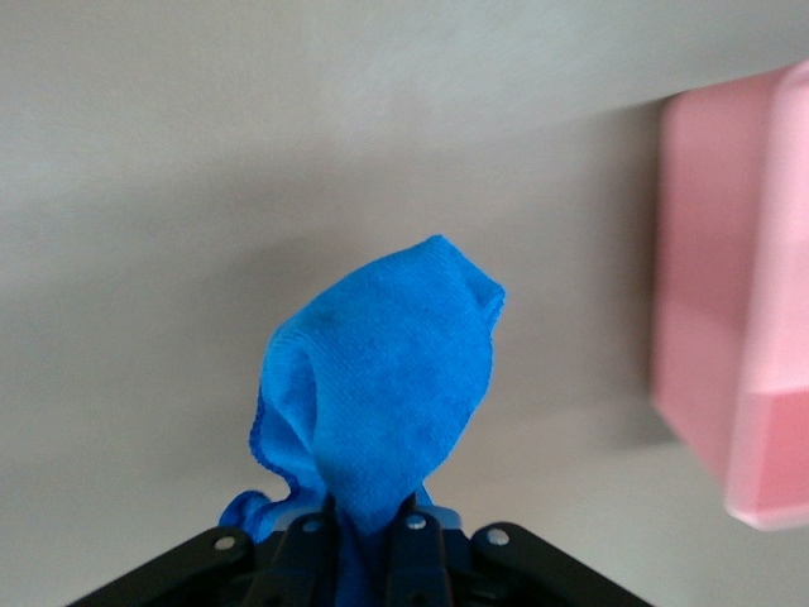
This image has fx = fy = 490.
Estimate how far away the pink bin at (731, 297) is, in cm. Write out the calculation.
Physical size ≈ 22.8 cm
Opposite edges: (731, 82), (731, 512)
Size in pixels = 512 - 82 = 430 px
Depth = focal length · physical size / size in pixels = 490 · 22.8 / 430 = 26.0 cm
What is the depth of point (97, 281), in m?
0.293
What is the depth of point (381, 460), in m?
0.121
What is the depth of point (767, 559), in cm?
42.0
